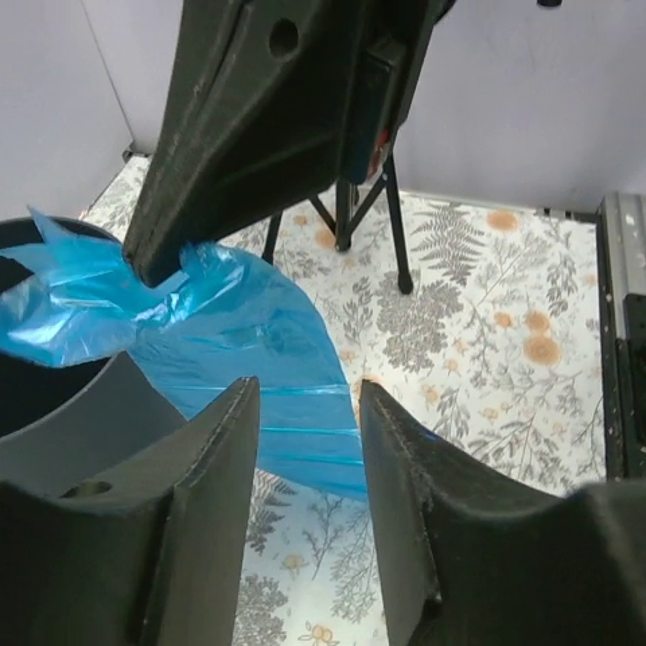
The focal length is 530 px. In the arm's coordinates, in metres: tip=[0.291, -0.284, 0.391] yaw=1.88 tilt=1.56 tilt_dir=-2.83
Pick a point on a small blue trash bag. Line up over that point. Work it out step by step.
Small blue trash bag: at (226, 319)
Where the gripper would land: (335, 631)
Offset right in the picture ≈ -0.029 m
Offset up in the picture ≈ 0.035 m
Picture right, in the arm's axes = (cos(yaw), sin(yaw)) = (cos(1.88), sin(1.88)) = (-0.304, 0.953)
Picture up, in the arm's axes = (-sin(yaw), cos(yaw)) = (-0.953, -0.304)
Move = offset right × picture right + offset up × picture up = -0.029 × (-0.304, 0.953) + 0.035 × (-0.953, -0.304) = (-0.025, -0.038) m
Target = tip + move = (0.291, -0.284) + (-0.025, -0.038) = (0.266, -0.322) m
Distance to move = √((-0.025)² + (-0.038)²) = 0.045 m
Lined up before the move (within 0.02 m)? 0.045 ≥ 0.02, so no
